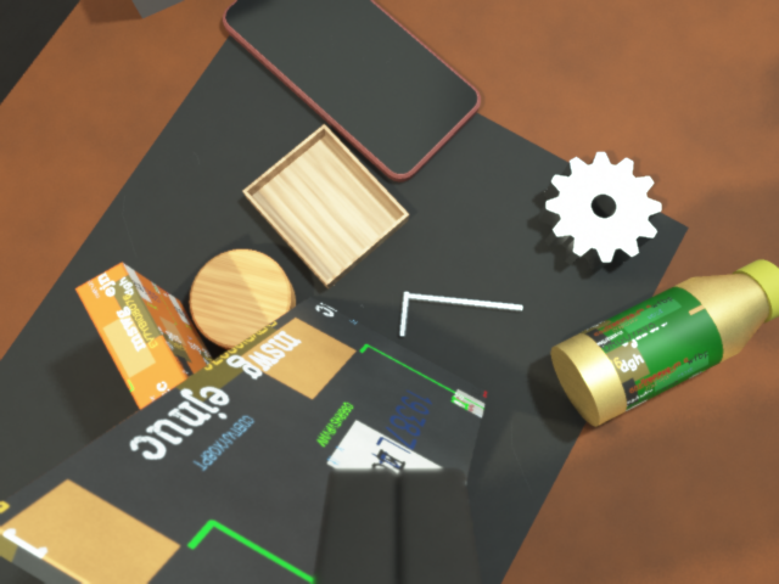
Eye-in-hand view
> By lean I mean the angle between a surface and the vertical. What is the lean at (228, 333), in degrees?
90 degrees
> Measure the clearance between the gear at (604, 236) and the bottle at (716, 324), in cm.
2.3 cm
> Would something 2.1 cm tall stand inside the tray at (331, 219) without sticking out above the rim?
No
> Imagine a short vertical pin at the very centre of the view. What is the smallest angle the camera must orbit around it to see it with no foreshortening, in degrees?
78 degrees
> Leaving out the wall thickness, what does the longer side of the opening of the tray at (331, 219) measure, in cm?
6.7 cm
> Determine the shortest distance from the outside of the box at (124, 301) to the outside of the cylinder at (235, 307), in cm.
0.4 cm
